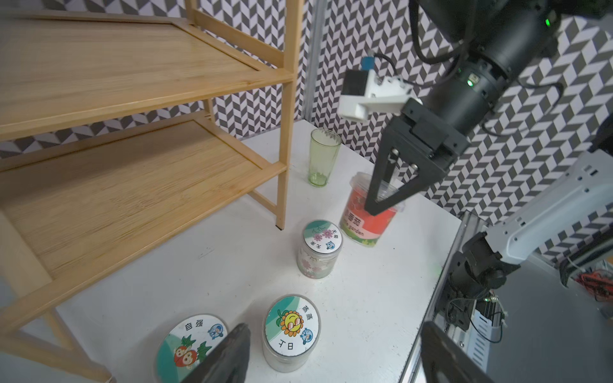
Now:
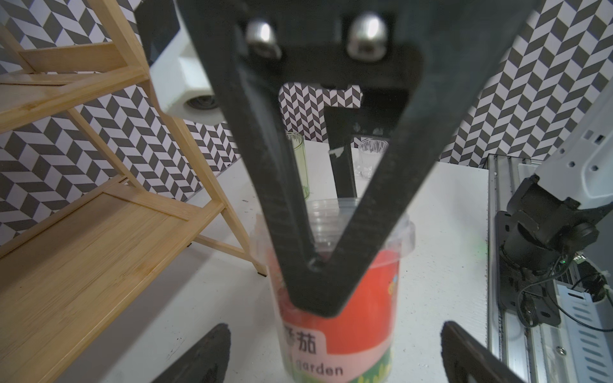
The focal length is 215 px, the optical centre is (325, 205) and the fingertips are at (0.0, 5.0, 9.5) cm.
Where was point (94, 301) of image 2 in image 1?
[202, 195]
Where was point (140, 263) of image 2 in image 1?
[231, 184]
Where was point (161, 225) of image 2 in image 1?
[241, 164]
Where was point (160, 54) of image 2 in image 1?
[347, 95]
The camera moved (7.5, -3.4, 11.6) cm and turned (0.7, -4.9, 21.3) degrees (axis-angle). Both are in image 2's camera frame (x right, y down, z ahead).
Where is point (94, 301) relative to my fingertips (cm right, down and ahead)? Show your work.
In image 1: (202, 195)
Lens distortion: small
Corrected for the turn = (202, 195) rotated by (-0.7, 4.9, -21.3) degrees = (230, 238)
Parallax in x = 230 - 94 = 136 px
Pixels from centre = 230 - 325 = -95 px
Depth = (focal length · move right - pixels from centre · move ahead) / parallax = (215 · 7.5 - (-95) · 11.6) / 136 = (1612.5 - (-1102)) / 136 = 2714.5 / 136 = 20.0 cm
Right of the camera ≈ -21.7 cm
Down from the camera ≈ 8.3 cm
From the fingertips = (right, down, depth) - fingertips = (-21.7, 8.3, 20.0) - (0.0, 5.0, 9.5) = (-21.7, 3.3, 10.5) cm
Between the fingers? no
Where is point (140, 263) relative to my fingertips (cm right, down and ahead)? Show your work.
In image 1: (231, 184)
Lens distortion: small
Corrected for the turn = (231, 184) rotated by (-0.7, 4.9, -21.3) degrees = (251, 218)
Parallax in x = 251 - 140 = 111 px
Pixels from centre = 251 - 325 = -74 px
Depth = (focal length · move right - pixels from centre · move ahead) / parallax = (215 · 7.5 - (-74) · 11.6) / 111 = (1612.5 - (-858.4)) / 111 = 2470.9 / 111 = 22.3 cm
Right of the camera ≈ -19.3 cm
Down from the camera ≈ 5.6 cm
From the fingertips = (right, down, depth) - fingertips = (-19.3, 5.6, 22.3) - (0.0, 5.0, 9.5) = (-19.3, 0.6, 12.8) cm
Between the fingers? no
